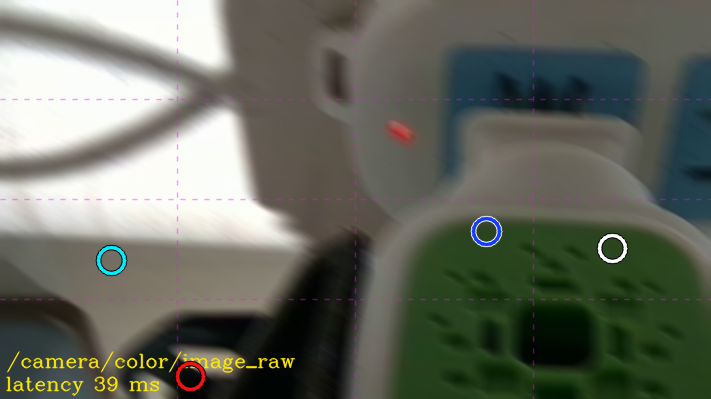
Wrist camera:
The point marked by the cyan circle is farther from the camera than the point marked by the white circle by 48.1 inches.
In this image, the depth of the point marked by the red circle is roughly 17.6 inches.
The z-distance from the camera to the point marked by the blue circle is 3.6 inches.
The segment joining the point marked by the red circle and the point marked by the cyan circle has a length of 35.9 inches.
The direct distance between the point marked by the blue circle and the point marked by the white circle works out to 0.6 inches.
